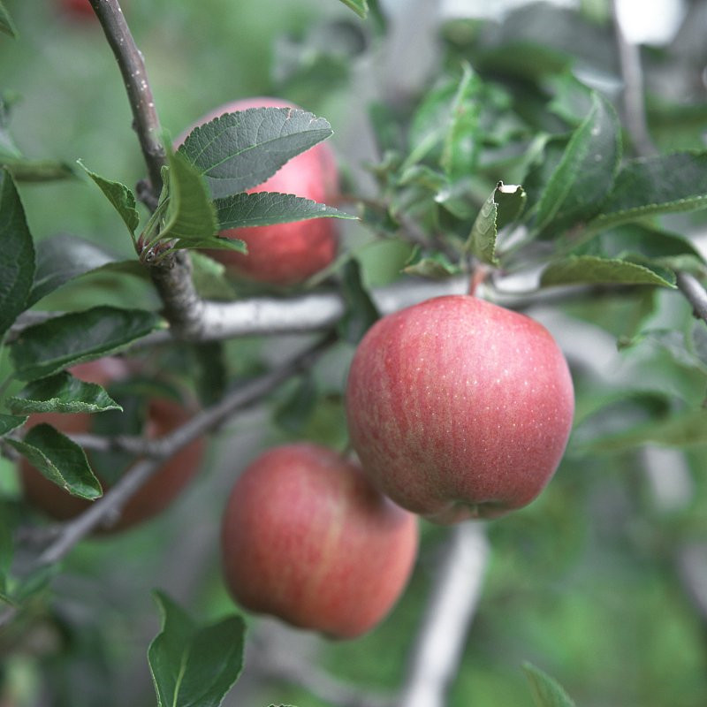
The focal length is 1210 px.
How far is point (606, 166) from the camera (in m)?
0.45
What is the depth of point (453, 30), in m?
0.65
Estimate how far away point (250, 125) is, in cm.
38.4
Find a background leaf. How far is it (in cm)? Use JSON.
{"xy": [251, 145], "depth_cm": 38.4}
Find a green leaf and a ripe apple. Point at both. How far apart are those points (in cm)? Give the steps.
Green leaf: at (79, 338), depth ≈ 43.0 cm
Ripe apple: at (459, 408), depth ≈ 39.3 cm
Offset in the image plane ≈ 13.5 cm
Depth offset = 43.0 − 39.3 = 3.7 cm
Distance = √(offset in the image plane² + depth offset²) = √(13.5² + 3.7²) = 14.0 cm
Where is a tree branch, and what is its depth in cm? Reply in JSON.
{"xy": [164, 452], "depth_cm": 50.5}
